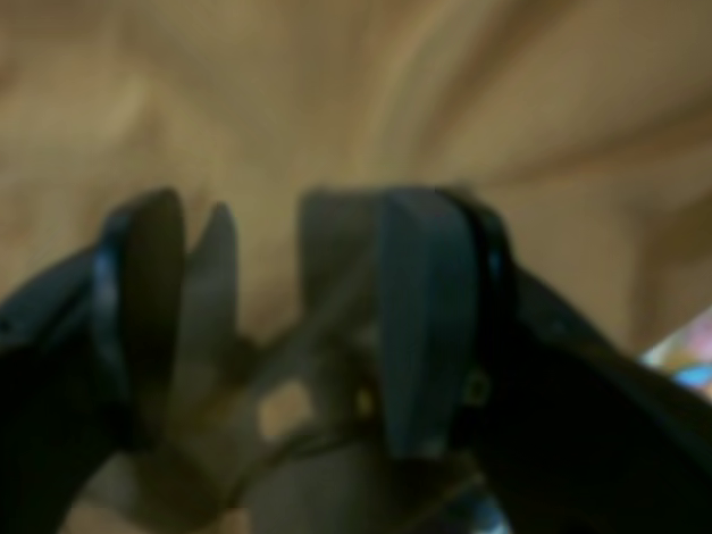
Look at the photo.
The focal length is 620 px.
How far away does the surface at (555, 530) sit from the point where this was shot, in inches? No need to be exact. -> 3
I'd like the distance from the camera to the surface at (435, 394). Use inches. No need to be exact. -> 3
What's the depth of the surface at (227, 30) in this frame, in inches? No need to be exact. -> 6
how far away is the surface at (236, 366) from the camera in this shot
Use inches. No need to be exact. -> 6
